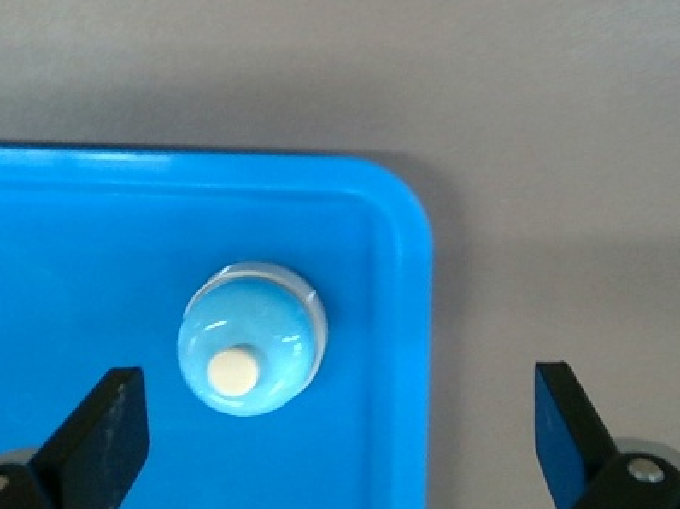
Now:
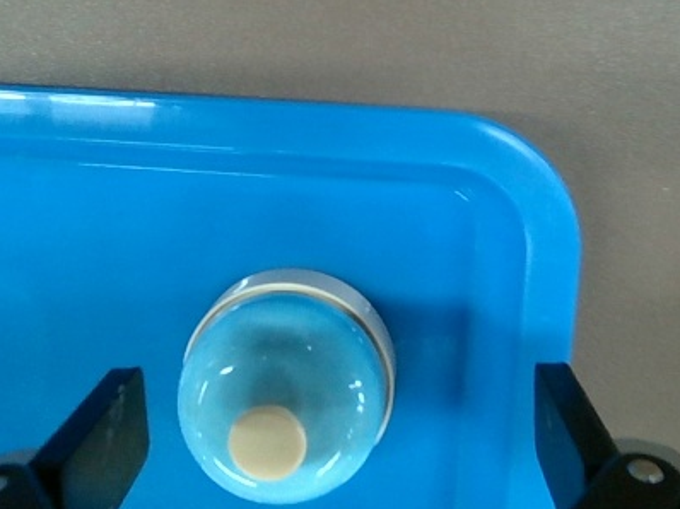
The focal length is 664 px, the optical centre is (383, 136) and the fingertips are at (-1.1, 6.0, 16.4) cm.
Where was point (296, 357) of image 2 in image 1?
[252, 318]
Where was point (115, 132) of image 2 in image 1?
[124, 176]
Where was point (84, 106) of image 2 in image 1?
[101, 160]
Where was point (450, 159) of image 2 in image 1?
[344, 188]
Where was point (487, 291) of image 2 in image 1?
[379, 272]
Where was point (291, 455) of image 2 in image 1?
[248, 379]
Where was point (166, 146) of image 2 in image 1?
[161, 184]
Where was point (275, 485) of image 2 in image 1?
[240, 400]
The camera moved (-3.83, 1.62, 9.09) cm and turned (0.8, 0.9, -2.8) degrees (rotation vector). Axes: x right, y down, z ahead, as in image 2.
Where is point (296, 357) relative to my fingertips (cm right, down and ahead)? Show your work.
Same point in image 1: (252, 318)
Lens distortion: small
Without the rotation = (252, 318) rotated by (-0.8, -0.9, 2.8) degrees = (232, 322)
Parallax in x = 232 − 296 = -64 px
Pixels from centre = 232 − 383 = -151 px
Depth = (focal length × move right − pixels from centre × move ahead) / parallax = (664 × (-3.83) − (-151) × 9.09) / (-64) = (-2543.12 − (-1372.59)) / (-64) = -1170.53 / (-64) = 18.3 cm
Right of the camera = (x − centre x) × depth / focal length = (296 − 383) × 18.3 / 664 = -2.4 cm
Down from the camera = (y − centre y) × depth / focal length = (357 − 136) × 18.3 / 664 = 6.1 cm
Offset = (right, down, depth) − fingertips = (-2.4, 6.1, 18.3) − (-1.1, 6.0, 16.4) = (-1.3, 0.1, 1.9) cm
Between the fingers? no
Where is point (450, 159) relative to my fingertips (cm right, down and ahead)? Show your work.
Same point in image 1: (344, 188)
Lens distortion: small
Without the rotation = (344, 188) rotated by (-0.8, -0.9, 2.8) degrees = (331, 195)
Parallax in x = 331 − 450 = -119 px
Pixels from centre = 331 − 383 = -52 px
Depth = (focal length × move right − pixels from centre × move ahead) / parallax = (664 × (-3.83) − (-52) × 9.09) / (-119) = (-2543.12 − (-472.68)) / (-119) = -2070.44 / (-119) = 17.4 cm
Right of the camera = (x − centre x) × depth / focal length = (450 − 383) × 17.4 / 664 = 1.8 cm
Down from the camera = (y − centre y) × depth / focal length = (159 − 136) × 17.4 / 664 = 0.6 cm
Offset = (right, down, depth) − fingertips = (1.8, 0.6, 17.4) − (-1.1, 6.0, 16.4) = (2.9, -5.4, 1.0) cm
Between the fingers? no
